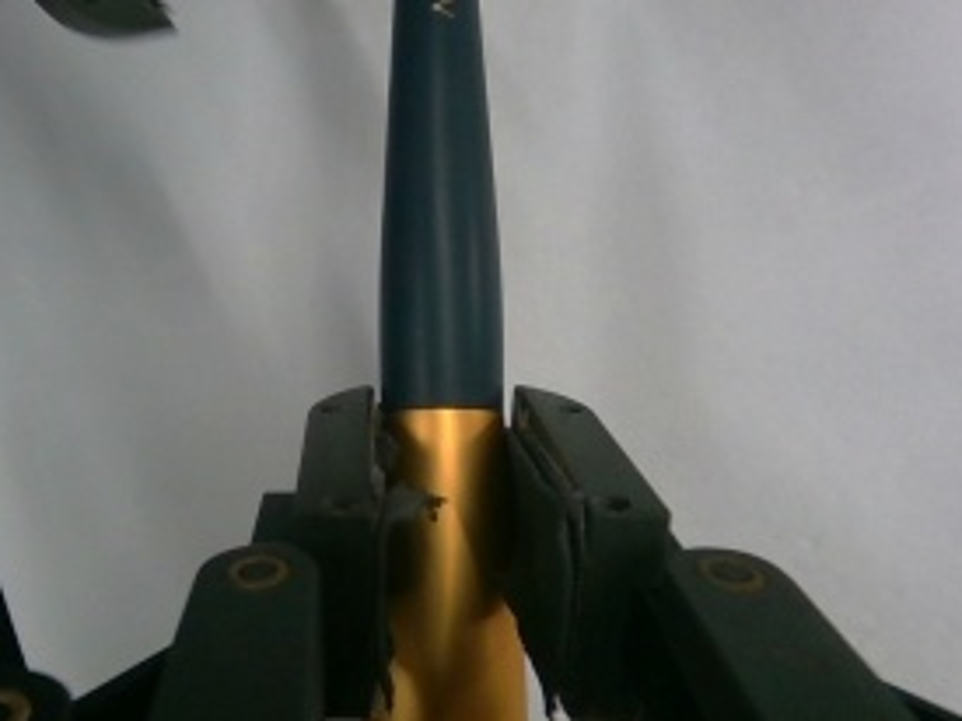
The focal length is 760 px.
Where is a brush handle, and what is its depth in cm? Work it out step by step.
Pixel: (439, 260)
Endpoints: (386, 204), (494, 204)
Size in pixels = 494 - 386 = 108 px
Real size ≈ 1.4 cm
Distance = focal length · real size / size in pixels = 760 · 1.4 / 108 = 9.9 cm
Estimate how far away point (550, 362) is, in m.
0.168
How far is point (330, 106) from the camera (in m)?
0.182
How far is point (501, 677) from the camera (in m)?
0.092
